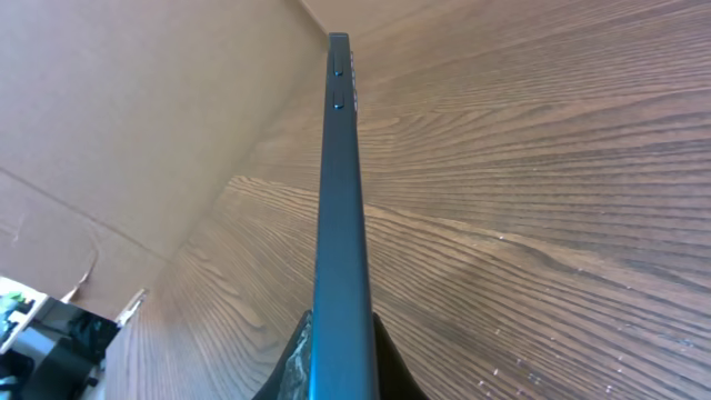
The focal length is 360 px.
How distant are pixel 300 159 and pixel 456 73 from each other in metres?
0.28

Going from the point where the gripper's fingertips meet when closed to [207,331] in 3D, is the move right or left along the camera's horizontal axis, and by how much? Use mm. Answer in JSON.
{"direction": "left", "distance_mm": 187}

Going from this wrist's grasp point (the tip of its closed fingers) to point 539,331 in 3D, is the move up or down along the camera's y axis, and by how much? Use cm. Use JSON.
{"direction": "down", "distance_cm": 3.9}

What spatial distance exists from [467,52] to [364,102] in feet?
0.56

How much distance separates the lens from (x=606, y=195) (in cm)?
21.7

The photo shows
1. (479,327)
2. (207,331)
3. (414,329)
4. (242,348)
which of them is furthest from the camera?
(207,331)

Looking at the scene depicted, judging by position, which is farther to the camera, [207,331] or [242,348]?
[207,331]

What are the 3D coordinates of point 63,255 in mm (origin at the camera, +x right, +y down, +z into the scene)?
(-530, 104, 655)

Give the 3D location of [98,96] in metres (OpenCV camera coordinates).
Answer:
(-0.462, -0.186, 0.650)

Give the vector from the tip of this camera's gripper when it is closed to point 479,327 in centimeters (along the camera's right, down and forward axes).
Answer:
(7.9, 4.6, 12.9)

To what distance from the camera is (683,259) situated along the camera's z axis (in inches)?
6.86

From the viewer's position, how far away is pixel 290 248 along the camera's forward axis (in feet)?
1.45

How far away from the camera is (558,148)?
0.26m

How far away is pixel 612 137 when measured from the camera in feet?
0.77

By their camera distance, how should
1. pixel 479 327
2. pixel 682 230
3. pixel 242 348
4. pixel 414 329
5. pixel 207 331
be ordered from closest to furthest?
1. pixel 682 230
2. pixel 479 327
3. pixel 414 329
4. pixel 242 348
5. pixel 207 331

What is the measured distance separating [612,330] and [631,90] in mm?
168

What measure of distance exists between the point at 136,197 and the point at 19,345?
319.5cm

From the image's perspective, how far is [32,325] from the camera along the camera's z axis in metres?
2.83

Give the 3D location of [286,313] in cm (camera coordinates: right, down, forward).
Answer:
(-6.8, 11.9, 37.0)

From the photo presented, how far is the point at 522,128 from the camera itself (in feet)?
0.97

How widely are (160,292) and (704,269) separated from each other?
75.4 centimetres

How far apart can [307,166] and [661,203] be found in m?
0.43

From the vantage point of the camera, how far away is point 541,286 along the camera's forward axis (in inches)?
8.37

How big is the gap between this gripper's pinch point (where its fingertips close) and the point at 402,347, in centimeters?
17.7

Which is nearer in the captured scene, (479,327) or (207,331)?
(479,327)

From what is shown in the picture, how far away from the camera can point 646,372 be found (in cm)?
16.0

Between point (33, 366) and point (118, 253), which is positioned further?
point (33, 366)
